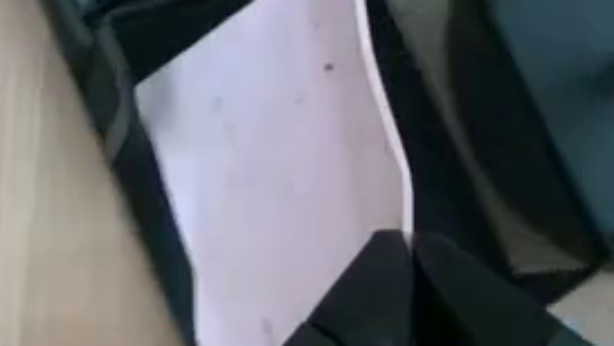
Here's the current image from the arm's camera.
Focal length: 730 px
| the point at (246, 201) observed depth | 6.4 in |
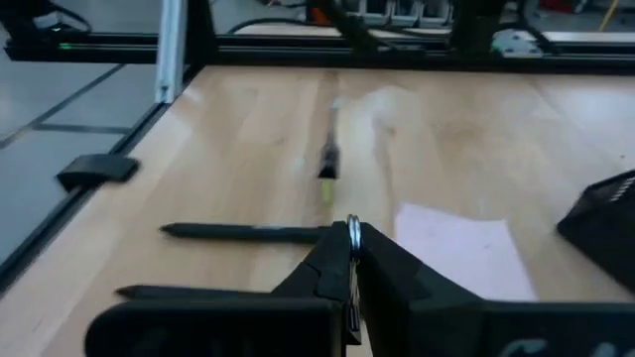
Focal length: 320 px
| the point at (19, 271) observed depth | 7.6 in |
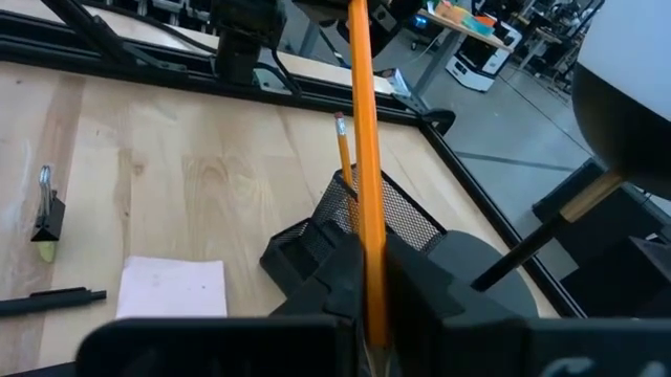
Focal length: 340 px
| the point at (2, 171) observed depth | 10.8 in |
